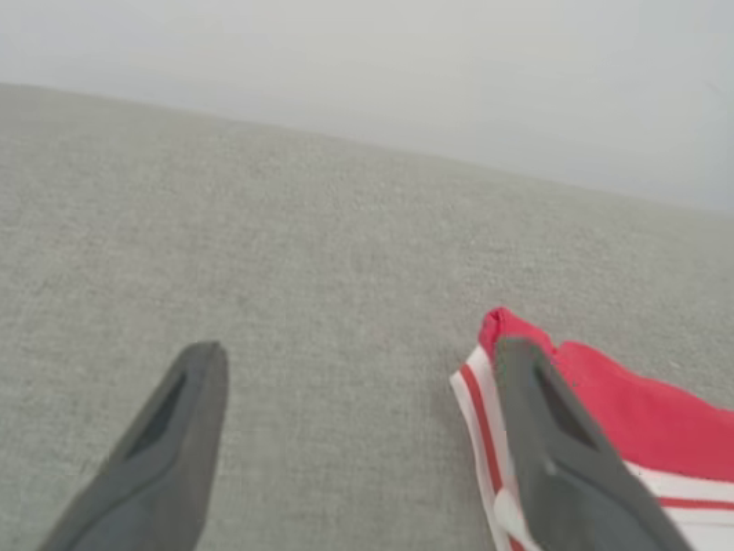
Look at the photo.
distance camera pixel x=469, y=370
(1) 25 cm
(2) 11 cm
1
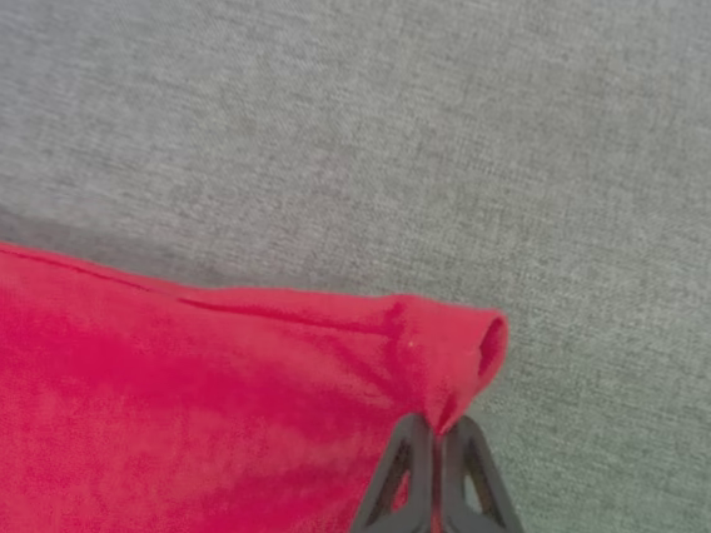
distance camera pixel x=652, y=502
(1) 3 cm
(2) 27 cm
(3) 6 cm
(4) 12 cm
4
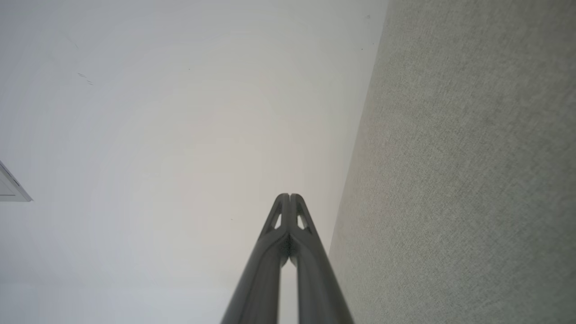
distance camera pixel x=53, y=93
(1) 14 cm
(2) 49 cm
(3) 26 cm
(4) 7 cm
2
